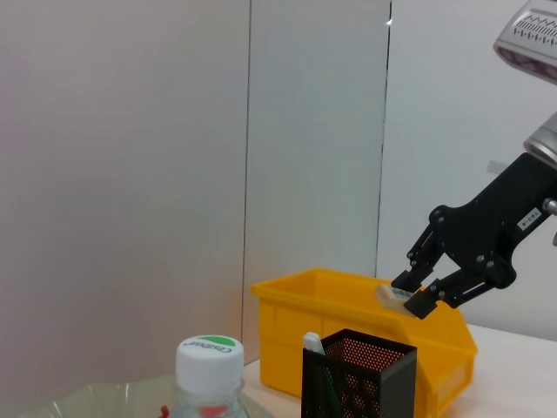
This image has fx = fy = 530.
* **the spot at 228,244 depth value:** 0.627 m
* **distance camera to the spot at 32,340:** 0.434 m
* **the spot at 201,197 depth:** 0.580 m
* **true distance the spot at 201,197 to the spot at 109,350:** 0.183 m
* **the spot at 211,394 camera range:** 0.233 m
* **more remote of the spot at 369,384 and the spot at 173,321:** the spot at 173,321
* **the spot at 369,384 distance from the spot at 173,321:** 0.239 m
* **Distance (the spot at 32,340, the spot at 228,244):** 0.248 m
